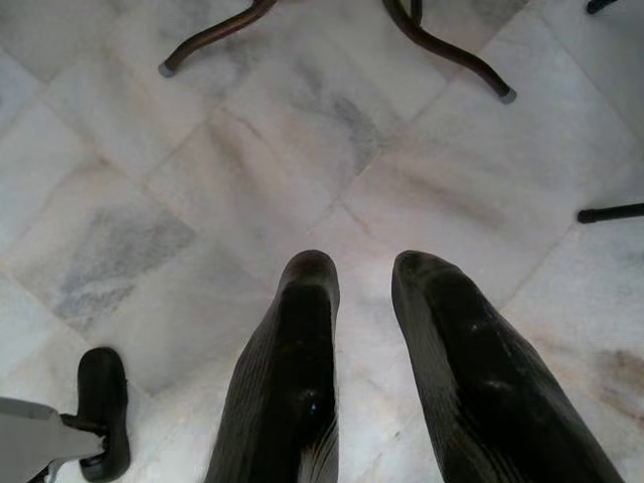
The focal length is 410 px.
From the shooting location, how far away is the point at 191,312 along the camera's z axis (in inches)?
26.47

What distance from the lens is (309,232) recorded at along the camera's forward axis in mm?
700

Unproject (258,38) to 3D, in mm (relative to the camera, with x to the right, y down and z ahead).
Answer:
(-123, -379, 777)

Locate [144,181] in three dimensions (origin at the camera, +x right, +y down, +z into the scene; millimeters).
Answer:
(-318, -95, 721)

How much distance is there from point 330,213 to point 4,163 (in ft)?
1.981

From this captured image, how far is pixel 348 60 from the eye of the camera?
2.510 ft

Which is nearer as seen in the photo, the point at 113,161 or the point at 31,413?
the point at 31,413

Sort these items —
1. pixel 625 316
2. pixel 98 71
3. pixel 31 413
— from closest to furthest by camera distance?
1. pixel 31 413
2. pixel 625 316
3. pixel 98 71

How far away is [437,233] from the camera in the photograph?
70.2 cm

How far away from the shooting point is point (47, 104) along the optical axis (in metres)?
0.765

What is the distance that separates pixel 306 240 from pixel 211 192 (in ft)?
0.623

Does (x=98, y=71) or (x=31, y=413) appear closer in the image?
(x=31, y=413)

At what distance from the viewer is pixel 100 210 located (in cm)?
71.1

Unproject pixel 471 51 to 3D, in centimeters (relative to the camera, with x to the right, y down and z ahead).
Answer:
(28.8, -35.2, 77.2)

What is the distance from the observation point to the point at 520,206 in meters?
0.713

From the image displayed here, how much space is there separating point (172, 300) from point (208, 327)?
0.255 feet

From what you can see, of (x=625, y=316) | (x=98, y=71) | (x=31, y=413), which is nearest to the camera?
(x=31, y=413)

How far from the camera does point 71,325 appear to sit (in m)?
0.669

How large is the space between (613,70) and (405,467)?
0.849 metres

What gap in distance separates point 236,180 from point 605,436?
2.442 feet

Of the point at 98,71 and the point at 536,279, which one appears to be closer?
the point at 536,279

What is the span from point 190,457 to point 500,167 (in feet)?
2.347

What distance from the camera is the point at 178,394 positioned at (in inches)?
25.44
